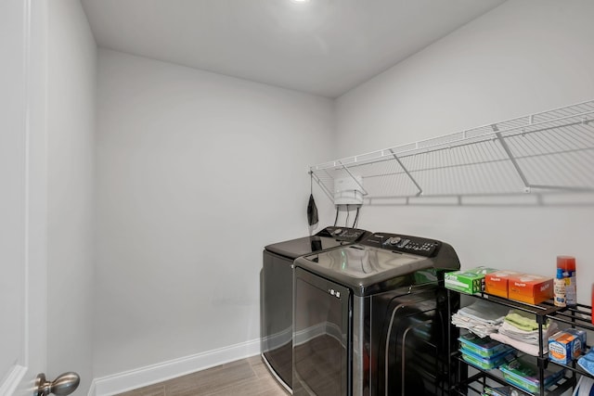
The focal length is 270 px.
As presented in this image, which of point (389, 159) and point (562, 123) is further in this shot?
point (389, 159)

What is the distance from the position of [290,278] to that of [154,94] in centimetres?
179

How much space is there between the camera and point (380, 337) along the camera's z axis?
133 cm

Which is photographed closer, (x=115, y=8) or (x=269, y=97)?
(x=115, y=8)

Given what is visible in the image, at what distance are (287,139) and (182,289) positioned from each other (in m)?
1.66

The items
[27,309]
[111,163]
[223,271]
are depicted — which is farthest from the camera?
[223,271]

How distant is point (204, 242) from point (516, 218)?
7.15ft

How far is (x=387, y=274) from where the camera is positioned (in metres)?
1.38

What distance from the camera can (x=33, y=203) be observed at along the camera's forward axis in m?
0.62

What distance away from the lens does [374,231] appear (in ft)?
7.91

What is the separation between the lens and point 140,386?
6.78 ft

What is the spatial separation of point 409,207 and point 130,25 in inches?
90.8

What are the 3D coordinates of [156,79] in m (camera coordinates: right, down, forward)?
(-1.12, -0.95, 2.16)

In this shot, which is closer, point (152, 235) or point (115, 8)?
point (115, 8)

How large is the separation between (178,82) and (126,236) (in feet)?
4.28

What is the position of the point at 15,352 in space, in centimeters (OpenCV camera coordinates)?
(-56, 31, 54)

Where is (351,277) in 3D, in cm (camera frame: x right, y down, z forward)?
(27, 40, 137)

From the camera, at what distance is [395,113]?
7.30 ft

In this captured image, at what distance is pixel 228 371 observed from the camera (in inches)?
88.3

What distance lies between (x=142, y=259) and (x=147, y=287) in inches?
8.7

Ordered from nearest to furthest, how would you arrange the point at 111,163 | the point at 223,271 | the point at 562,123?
the point at 562,123
the point at 111,163
the point at 223,271

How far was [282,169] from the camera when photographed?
2689 mm

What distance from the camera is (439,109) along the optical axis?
74.0 inches
